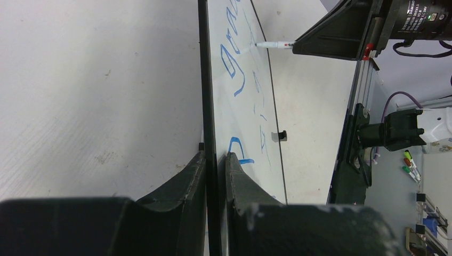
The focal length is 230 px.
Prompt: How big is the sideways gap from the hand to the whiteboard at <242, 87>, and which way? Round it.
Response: Right by 2 cm.

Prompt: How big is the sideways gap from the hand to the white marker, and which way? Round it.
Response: Right by 5 cm.

